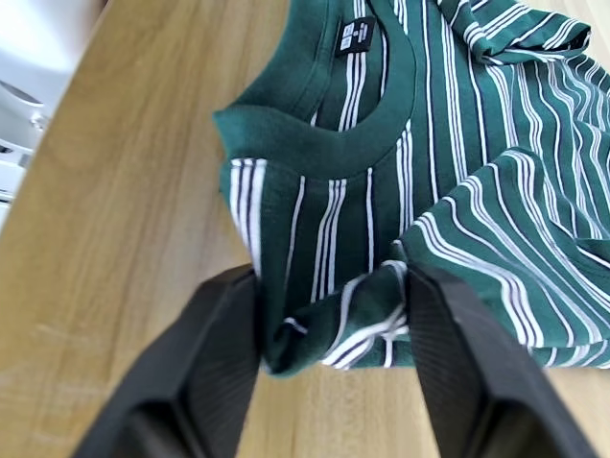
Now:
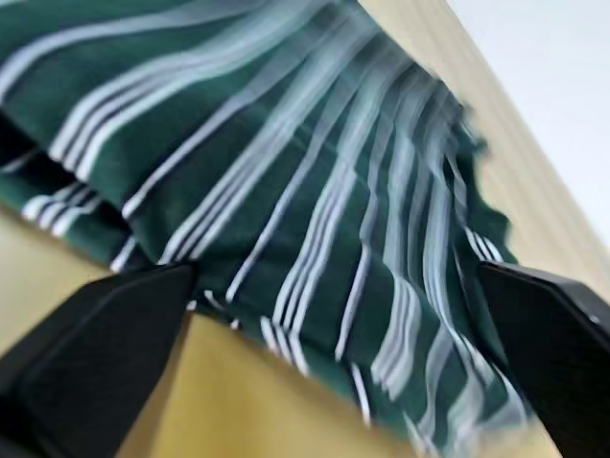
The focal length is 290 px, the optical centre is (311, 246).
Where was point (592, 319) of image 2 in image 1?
on the gripper
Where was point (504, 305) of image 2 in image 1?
on the gripper
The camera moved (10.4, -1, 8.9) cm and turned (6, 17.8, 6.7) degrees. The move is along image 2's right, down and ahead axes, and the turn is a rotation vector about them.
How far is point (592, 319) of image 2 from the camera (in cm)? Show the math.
In image 1: it moves with the camera, so can't triangulate
Estimated depth ≈ 5.3 cm
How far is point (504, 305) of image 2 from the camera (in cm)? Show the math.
In image 1: it moves with the camera, so can't triangulate
Estimated depth ≈ 7.9 cm
